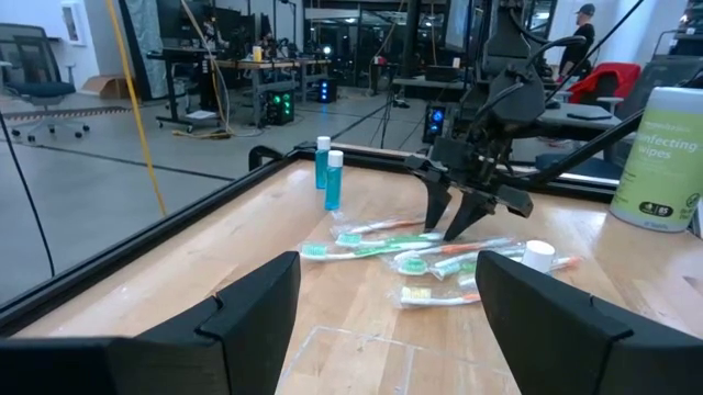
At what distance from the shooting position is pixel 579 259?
1.535 feet

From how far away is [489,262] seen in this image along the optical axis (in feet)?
0.32

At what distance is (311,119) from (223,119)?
1.33m

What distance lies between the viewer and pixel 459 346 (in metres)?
0.32

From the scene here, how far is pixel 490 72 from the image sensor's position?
471 mm

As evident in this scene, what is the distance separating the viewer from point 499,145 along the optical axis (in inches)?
17.60

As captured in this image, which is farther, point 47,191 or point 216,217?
point 47,191

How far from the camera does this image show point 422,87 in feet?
4.43

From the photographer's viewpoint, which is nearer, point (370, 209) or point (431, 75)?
point (370, 209)

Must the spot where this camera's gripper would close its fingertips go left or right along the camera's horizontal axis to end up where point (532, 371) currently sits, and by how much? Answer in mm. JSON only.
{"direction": "right", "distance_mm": 29}

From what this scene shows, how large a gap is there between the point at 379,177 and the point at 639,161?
438mm

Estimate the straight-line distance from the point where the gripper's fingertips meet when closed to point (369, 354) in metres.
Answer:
0.22

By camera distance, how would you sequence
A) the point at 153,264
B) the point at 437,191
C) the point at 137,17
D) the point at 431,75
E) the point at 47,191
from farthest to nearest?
the point at 137,17 → the point at 47,191 → the point at 431,75 → the point at 437,191 → the point at 153,264

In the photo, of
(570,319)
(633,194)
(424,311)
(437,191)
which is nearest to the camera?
(570,319)

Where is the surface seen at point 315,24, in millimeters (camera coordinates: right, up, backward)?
(-620, 2831, -5683)

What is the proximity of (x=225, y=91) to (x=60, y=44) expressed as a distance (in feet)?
8.60

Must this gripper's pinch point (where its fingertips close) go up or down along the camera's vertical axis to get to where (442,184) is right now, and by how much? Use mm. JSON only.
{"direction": "up", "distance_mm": 42}

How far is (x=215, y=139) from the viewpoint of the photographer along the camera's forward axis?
4.36 m

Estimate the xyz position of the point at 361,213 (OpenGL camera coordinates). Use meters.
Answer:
(0.012, -0.020, -0.565)

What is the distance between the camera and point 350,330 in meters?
0.33

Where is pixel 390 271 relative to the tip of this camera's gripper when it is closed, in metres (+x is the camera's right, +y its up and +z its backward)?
(0.032, -0.064, -0.310)

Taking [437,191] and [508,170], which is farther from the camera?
[508,170]

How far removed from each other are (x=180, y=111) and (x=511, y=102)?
5.58 metres

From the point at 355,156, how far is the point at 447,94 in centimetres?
66.8

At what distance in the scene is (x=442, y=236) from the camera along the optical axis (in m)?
0.51

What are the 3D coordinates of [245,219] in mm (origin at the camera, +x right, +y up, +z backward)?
(-160, -28, -521)

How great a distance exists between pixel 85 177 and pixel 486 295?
3727 mm
